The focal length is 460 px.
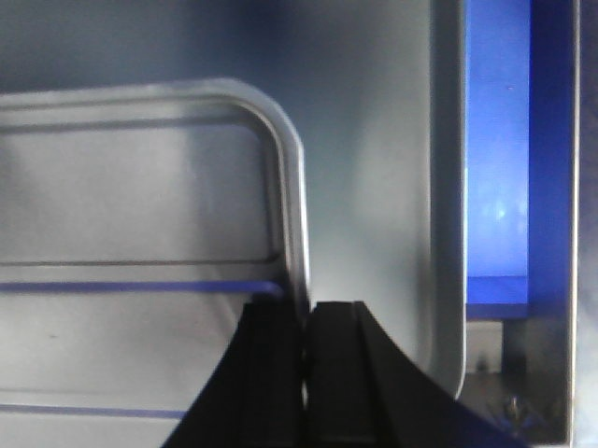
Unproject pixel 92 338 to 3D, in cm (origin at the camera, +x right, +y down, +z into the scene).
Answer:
(-6.0, 3.8, 13.6)

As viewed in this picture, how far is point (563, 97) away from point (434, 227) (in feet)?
0.264

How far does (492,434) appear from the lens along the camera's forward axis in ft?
0.208

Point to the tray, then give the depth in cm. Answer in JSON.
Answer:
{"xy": [140, 186], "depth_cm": 12.2}

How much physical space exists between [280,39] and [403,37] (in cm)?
5.8

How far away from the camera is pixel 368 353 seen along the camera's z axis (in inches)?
3.49

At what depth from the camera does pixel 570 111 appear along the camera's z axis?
0.669ft

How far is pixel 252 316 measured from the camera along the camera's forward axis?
108 mm

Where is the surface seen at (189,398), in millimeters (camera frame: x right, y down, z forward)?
(-32, 55, 136)

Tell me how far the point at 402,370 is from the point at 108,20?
0.706 feet

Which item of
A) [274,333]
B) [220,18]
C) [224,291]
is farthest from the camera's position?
[220,18]

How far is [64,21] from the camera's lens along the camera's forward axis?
0.734ft

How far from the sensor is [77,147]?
12.0 centimetres

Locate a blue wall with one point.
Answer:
(500, 140)

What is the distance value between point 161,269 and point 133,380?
3.8 centimetres

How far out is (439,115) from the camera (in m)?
0.224

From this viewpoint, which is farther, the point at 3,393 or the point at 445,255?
the point at 445,255

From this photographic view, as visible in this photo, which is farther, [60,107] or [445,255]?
[445,255]

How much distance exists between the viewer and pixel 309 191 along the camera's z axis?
0.224 meters
